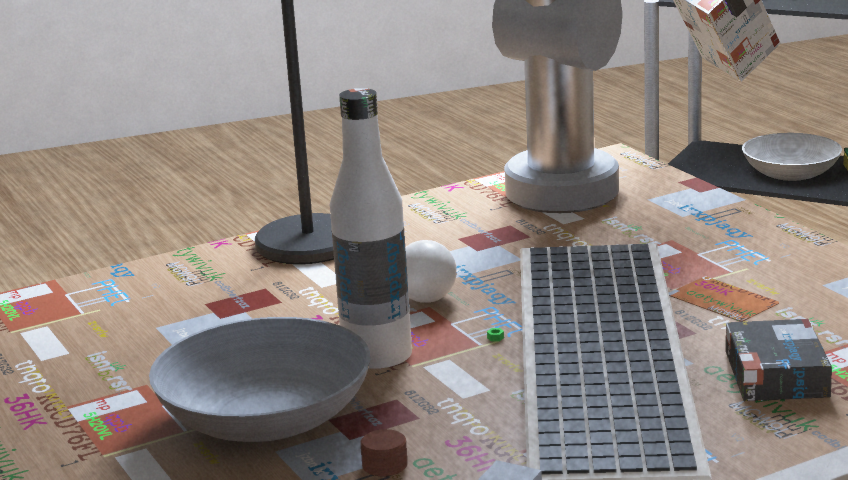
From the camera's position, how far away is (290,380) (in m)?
1.346

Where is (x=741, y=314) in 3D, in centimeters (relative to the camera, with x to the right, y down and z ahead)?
(27.7, 6.5, 142.8)

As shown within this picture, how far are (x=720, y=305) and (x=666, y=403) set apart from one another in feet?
0.725

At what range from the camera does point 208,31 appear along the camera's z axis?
173.62 inches

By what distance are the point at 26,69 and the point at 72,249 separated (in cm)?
80.2

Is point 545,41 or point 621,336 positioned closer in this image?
point 621,336

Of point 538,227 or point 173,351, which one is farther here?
point 538,227

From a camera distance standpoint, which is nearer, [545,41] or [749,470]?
[749,470]

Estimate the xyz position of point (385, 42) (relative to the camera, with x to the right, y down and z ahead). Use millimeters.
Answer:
(-107, -550, 4566)

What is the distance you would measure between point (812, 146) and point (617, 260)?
0.987m

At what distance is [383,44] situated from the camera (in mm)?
4566

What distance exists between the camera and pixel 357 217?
4.336 ft

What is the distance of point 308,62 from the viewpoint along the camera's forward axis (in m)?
4.521

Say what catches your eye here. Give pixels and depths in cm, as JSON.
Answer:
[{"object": "cylinder", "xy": [384, 452], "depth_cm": 119.8}, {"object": "box", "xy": [778, 360], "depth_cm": 128.4}]

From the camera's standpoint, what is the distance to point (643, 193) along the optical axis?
1717 mm

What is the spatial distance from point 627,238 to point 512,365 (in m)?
0.292

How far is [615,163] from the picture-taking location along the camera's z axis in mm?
1706

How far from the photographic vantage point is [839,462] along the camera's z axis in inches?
32.05
